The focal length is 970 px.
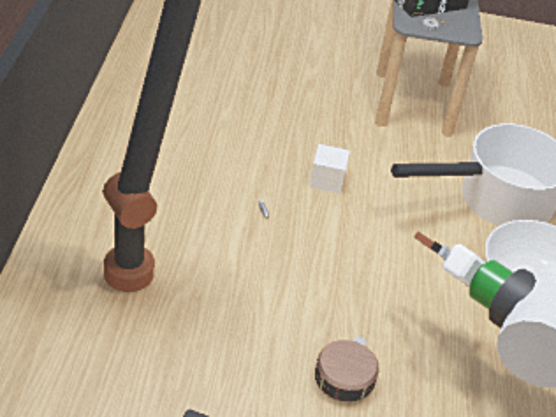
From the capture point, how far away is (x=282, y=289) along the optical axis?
1440 mm

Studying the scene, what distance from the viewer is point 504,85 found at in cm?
191.2

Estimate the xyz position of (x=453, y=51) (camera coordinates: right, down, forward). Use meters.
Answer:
(0.334, -0.299, 1.827)

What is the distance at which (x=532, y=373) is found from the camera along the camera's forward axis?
3.893ft

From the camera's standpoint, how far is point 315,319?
1403 millimetres

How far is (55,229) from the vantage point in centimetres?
148.3

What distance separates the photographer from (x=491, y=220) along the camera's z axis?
159.5cm

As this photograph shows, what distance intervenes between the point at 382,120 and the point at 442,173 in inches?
10.30

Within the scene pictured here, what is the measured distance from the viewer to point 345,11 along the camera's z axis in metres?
2.05

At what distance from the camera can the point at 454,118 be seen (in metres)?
1.74

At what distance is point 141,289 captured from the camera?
4.616 ft

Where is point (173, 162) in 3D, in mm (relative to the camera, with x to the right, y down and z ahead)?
(-171, -76, 1625)

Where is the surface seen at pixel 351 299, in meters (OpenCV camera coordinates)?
(0.109, 0.136, 1.438)
